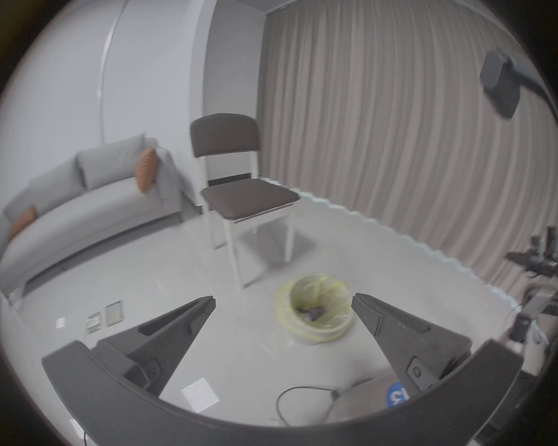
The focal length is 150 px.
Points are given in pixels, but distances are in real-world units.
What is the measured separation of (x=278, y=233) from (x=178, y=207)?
86.3 centimetres

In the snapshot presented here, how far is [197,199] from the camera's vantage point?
1.292 metres

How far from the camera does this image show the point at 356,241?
3.718ft

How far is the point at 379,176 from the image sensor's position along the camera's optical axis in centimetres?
124.1

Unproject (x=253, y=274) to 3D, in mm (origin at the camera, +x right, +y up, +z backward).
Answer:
(-146, -282, -820)

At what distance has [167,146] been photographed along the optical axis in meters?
1.308

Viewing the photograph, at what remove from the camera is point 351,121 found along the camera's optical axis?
1.232 m

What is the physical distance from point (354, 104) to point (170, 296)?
2087 millimetres

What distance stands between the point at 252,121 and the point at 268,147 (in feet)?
4.926

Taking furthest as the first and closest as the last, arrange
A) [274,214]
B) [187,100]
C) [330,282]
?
[187,100] > [274,214] > [330,282]

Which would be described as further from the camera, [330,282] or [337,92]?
[337,92]

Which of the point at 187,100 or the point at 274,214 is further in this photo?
the point at 187,100

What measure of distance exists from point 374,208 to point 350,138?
76.4 cm

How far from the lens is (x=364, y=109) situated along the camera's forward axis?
113.3cm

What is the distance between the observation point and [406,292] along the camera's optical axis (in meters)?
0.700

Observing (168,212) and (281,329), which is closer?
(281,329)

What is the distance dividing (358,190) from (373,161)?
33.0 cm

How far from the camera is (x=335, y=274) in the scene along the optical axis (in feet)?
2.761

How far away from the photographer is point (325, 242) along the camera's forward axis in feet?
3.637

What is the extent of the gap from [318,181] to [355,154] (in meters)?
0.529

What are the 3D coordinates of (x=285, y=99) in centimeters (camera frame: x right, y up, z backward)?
(7.4, 160.1, -158.9)

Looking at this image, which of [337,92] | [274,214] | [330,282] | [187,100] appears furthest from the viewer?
[337,92]

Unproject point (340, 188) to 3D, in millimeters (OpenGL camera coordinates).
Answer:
(686, 399, -1602)
